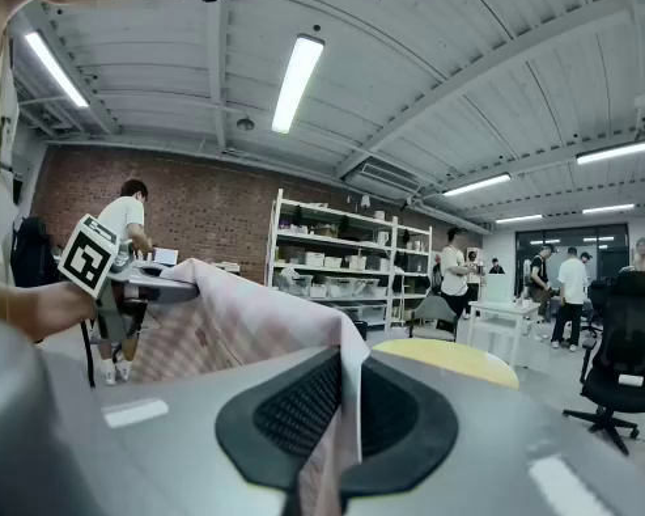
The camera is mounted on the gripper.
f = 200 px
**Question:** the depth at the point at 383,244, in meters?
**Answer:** 3.282 meters.

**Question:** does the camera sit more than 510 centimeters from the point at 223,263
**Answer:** No.

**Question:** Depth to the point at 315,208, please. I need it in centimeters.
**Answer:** 272.7 centimeters.

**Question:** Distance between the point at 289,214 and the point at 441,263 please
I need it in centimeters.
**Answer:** 234.7 centimeters.

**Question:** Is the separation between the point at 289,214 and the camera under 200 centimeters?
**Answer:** No.

